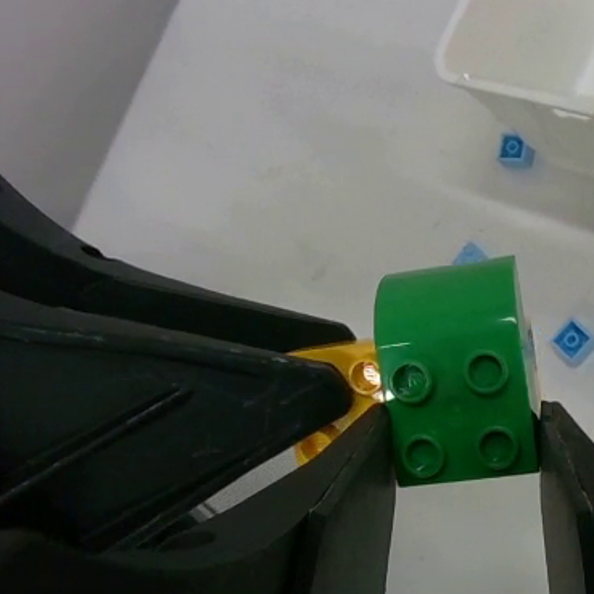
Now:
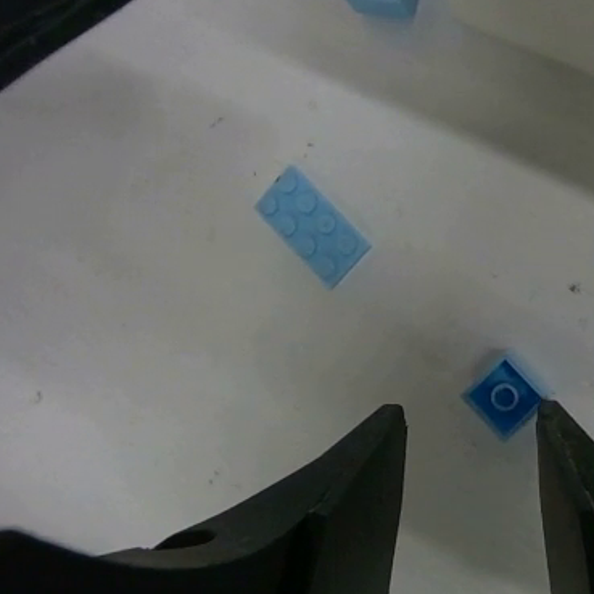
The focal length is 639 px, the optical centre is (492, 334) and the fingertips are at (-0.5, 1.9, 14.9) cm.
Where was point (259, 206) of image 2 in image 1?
[455, 261]
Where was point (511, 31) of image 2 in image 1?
[580, 168]
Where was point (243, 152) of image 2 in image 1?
[448, 237]
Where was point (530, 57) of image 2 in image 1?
[587, 179]
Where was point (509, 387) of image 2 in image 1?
[574, 334]
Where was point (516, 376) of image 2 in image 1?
[577, 329]
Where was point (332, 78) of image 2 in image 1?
[491, 198]
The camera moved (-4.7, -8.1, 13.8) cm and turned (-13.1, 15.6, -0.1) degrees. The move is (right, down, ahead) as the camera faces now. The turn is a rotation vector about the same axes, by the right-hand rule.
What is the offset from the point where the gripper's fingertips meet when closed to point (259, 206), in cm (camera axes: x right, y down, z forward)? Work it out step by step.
Same point in image 1: (455, 261)
Lens distortion: small
Corrected for the turn = (455, 261) rotated by (13.1, -15.6, 0.1) degrees = (265, 96)
Disparity in y = 96 − 206 = -110 px
Pixels from centre = 96 − 334 = -238 px
Depth = (focal length × move down − pixels from centre × move ahead) ÷ disparity = (639 × (-8.1) − (-238) × 13.8) ÷ (-110) = (-5175.9 − (-3284.4)) ÷ (-110) = -1891.5 ÷ (-110) = 17.2 cm
Right of the camera = (x − centre x) × depth ÷ focal length = (259 − 492) × 17.2 ÷ 639 = -6.3 cm
Down from the camera = (y − centre y) × depth ÷ focal length = (206 − 334) × 17.2 ÷ 639 = -3.4 cm
Offset = (right, down, depth) − fingertips = (-6.3, -3.4, 17.2) − (-0.5, 1.9, 14.9) = (-5.8, -5.3, 2.3) cm
Between the fingers? no
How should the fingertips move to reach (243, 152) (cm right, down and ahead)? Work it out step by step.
Same point in image 1: (448, 237)
Lens distortion: small
Corrected for the turn = (448, 237) rotated by (13.1, -15.6, 0.1) degrees = (255, 67)
Disparity in y = 67 − 152 = -85 px
Pixels from centre = 67 − 334 = -267 px
Depth = (focal length × move down − pixels from centre × move ahead) ÷ disparity = (639 × (-8.1) − (-267) × 13.8) ÷ (-85) = (-5175.9 − (-3684.6)) ÷ (-85) = -1491.3 ÷ (-85) = 17.5 cm
Right of the camera = (x − centre x) × depth ÷ focal length = (243 − 492) × 17.5 ÷ 639 = -6.8 cm
Down from the camera = (y − centre y) × depth ÷ focal length = (152 − 334) × 17.5 ÷ 639 = -5.0 cm
Offset = (right, down, depth) − fingertips = (-6.8, -5.0, 17.5) − (-0.5, 1.9, 14.9) = (-6.3, -6.9, 2.6) cm
Between the fingers? no
